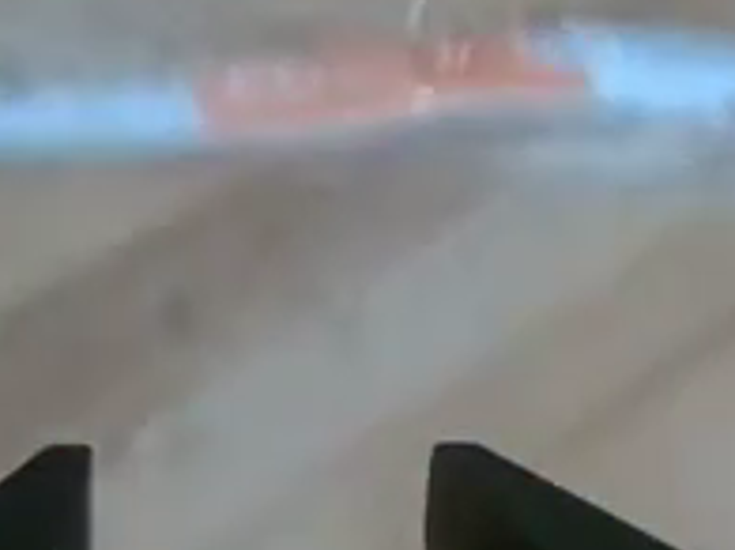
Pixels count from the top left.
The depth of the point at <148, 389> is 14.4 cm.
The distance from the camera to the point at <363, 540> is 17.7 cm.
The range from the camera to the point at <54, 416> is 13.6 cm.
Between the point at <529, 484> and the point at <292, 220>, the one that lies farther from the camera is the point at <292, 220>.
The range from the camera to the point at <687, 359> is 21.7 cm.
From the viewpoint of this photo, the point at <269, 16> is 13.9 cm away.
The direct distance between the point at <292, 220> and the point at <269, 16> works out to 2.6 cm.
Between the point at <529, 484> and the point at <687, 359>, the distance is 12.4 cm.
